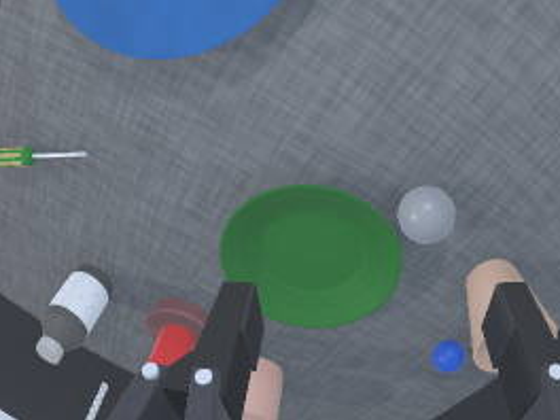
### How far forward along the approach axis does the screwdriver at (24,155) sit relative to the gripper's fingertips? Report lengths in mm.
approximately 195 millimetres

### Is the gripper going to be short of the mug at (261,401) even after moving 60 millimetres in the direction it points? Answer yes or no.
yes

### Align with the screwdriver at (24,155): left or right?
left

